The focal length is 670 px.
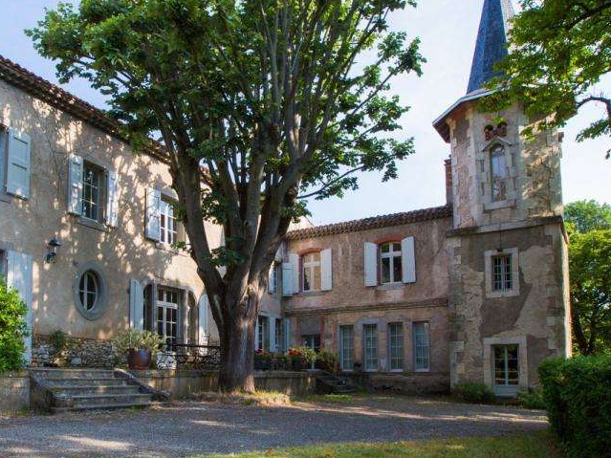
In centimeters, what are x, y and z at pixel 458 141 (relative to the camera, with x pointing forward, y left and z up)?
(1972, -428, 250)

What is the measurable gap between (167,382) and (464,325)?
9312mm

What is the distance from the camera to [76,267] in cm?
1368

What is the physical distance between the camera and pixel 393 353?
69.4 ft

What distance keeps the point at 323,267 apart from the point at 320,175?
27.3 feet

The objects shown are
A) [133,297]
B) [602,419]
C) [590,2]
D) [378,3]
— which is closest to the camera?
[602,419]

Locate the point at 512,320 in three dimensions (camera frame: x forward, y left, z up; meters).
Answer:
(18.13, -5.22, -2.35)

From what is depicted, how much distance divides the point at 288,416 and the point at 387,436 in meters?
2.37

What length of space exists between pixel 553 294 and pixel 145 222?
10279mm

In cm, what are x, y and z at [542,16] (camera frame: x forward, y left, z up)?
(960, -321, 292)

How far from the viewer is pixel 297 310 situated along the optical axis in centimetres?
2308

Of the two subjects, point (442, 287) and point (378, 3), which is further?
point (442, 287)

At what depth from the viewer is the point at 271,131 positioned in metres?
12.4

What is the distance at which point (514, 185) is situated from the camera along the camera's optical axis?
18565mm

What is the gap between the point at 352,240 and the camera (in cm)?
2228

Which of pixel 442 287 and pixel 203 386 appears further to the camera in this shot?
pixel 442 287

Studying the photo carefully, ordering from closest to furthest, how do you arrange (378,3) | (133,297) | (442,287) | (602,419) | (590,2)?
1. (602,419)
2. (590,2)
3. (378,3)
4. (133,297)
5. (442,287)

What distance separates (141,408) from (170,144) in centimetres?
494

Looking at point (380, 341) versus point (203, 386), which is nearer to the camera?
point (203, 386)

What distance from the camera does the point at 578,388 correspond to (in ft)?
22.6

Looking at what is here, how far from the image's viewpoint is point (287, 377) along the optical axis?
664 inches

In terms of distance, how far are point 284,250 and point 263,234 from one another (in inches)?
407

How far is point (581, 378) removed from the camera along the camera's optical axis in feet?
22.2
